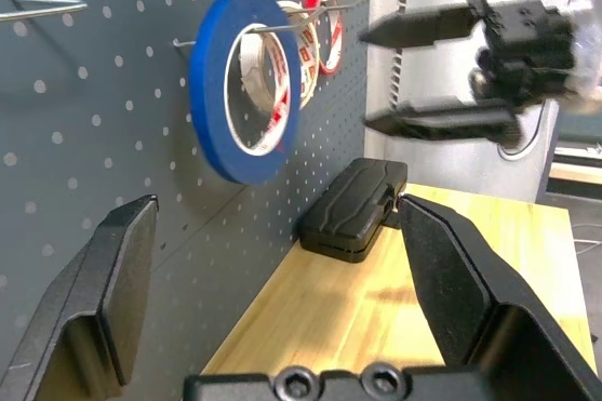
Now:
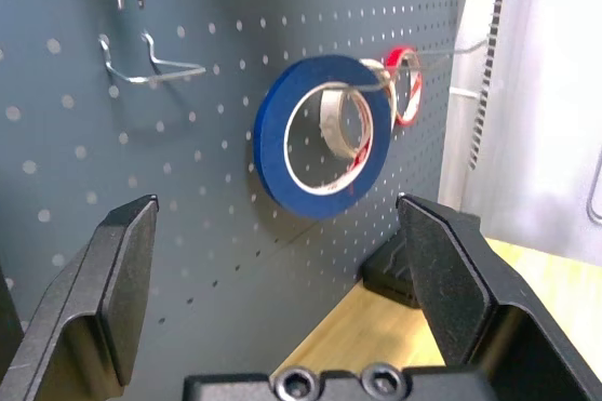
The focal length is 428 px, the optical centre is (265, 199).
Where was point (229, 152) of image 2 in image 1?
[137, 115]
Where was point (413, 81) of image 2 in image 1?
[333, 27]
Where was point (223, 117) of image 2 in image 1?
[123, 71]
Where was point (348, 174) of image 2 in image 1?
[273, 130]
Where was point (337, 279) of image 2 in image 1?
[274, 243]
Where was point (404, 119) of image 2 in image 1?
[328, 68]
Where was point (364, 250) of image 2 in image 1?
[298, 209]
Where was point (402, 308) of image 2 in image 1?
[342, 264]
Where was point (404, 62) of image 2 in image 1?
[323, 4]
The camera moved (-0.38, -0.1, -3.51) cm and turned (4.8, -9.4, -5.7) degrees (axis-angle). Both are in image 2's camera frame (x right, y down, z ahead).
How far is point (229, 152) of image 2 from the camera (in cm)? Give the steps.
Same point in image 1: (137, 115)
Lens distortion: small
With the camera's turn undone = (137, 115) rotated by (-4.8, 9.4, 5.7) degrees = (218, 146)
Parallax in x = 218 − 229 = -11 px
Pixels from centre = 218 − 265 = -47 px
Depth = (focal length × move right − pixels from centre × move ahead) ÷ parallax = (428 × (-0.38) − (-47) × (-3.51)) ÷ (-11) = (-162.64 − 164.97) ÷ (-11) = -327.61 ÷ (-11) = 29.8 cm
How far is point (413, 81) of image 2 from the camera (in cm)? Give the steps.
Same point in image 1: (333, 27)
Lens distortion: small
With the camera's turn undone = (333, 27) rotated by (-4.8, 9.4, 5.7) degrees = (420, 72)
Parallax in y = 72 − 81 = -9 px, too small to triangulate
Estimated depth ≈ 53.2 cm
